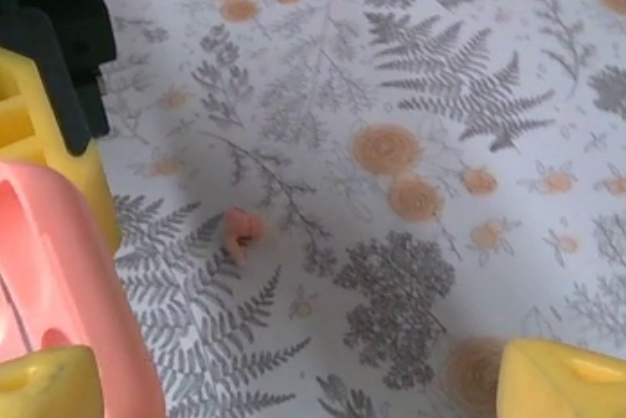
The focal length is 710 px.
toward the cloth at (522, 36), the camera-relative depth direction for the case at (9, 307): farther
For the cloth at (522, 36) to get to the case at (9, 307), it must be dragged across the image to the left.
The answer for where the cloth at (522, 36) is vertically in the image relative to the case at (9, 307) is up.
